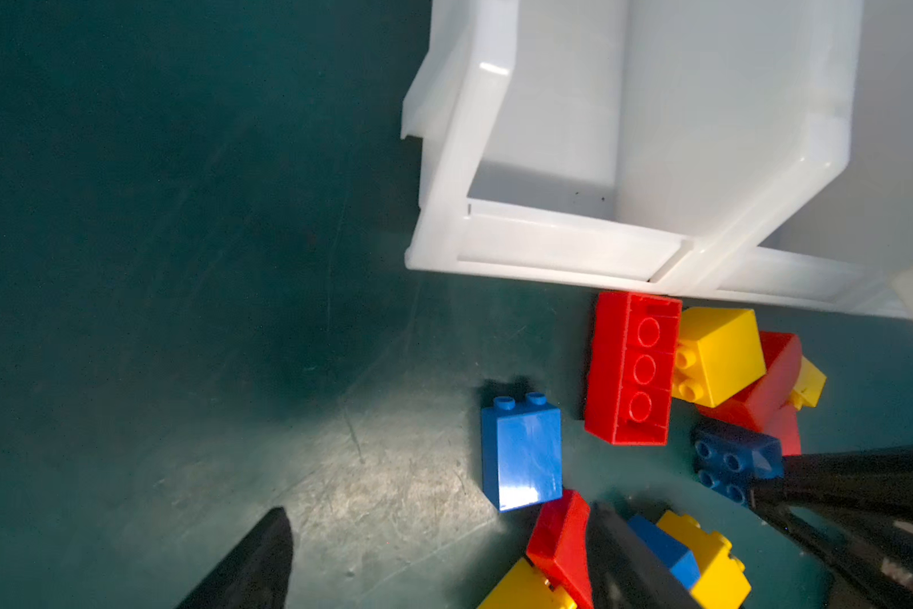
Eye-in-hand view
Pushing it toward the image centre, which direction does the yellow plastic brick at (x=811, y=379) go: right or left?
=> left
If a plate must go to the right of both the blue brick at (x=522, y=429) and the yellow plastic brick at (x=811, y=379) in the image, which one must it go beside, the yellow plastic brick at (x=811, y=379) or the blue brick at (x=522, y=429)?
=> the yellow plastic brick
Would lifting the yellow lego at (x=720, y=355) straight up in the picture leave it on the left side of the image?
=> no
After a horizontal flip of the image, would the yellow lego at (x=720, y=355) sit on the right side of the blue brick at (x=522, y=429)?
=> no
